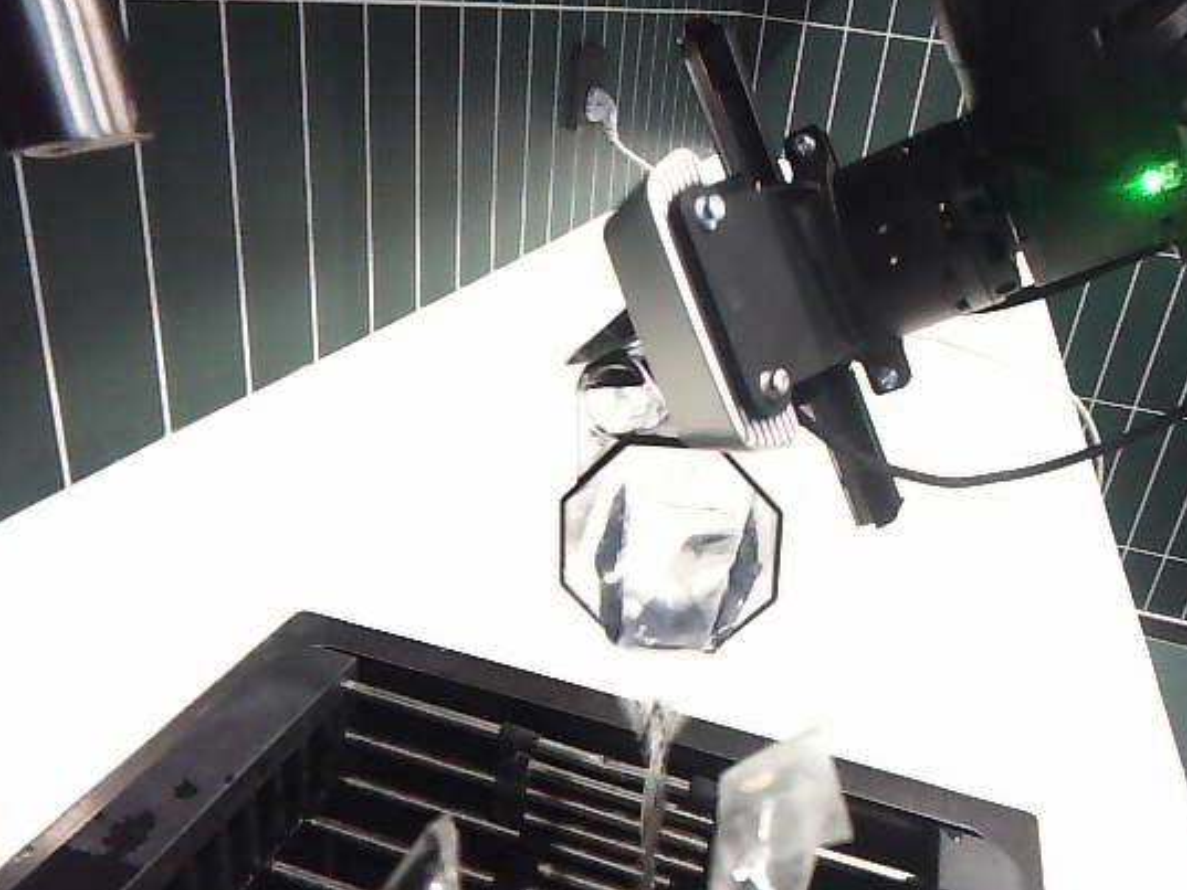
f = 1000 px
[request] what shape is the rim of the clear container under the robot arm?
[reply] Octagonal, with straight sides.
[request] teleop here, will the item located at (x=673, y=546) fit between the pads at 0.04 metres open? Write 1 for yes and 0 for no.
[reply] 0
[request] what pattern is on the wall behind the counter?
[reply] It's covered in dark green tiles separated by thin, light grout lines.
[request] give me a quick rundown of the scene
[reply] A black robot arm with a green light reaches in from the upper right over a bright white countertop. A clear container with a dark rim sits below it, and a black slatted rack or basin is at the bottom, with clear gripper fingers in front. Dark tiled walls run behind the counter, and a shiny metal cylinder shows at the top left.
